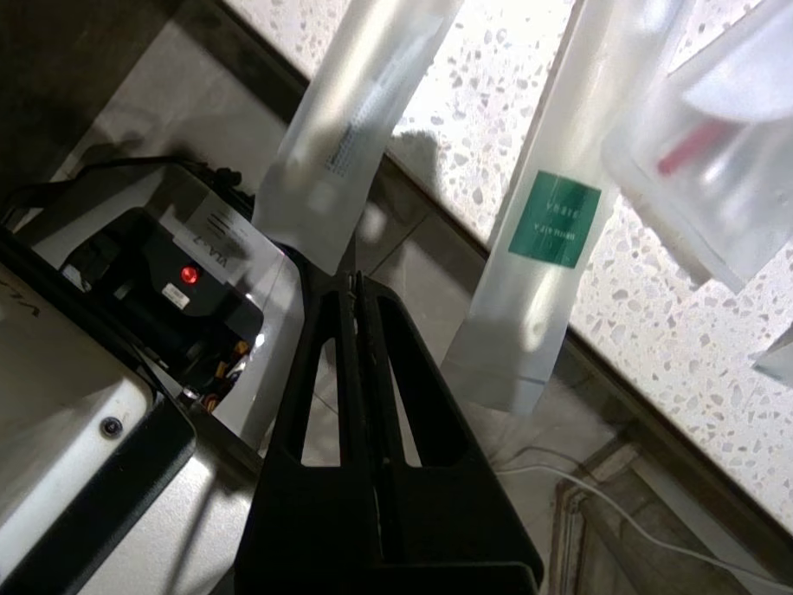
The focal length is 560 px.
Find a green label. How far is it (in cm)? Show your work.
Pixel: (558, 213)
Opposite edges: (541, 260), (568, 180)
Size in pixels = √((568 - 541)² + (260 - 180)²) = 84 px
True size ≈ 2.8 cm
Distance = focal length · true size / size in pixels = 560 · 2.8 / 84 = 18.7 cm
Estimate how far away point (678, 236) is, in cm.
19.9
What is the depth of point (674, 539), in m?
1.09
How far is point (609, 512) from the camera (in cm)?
110.3
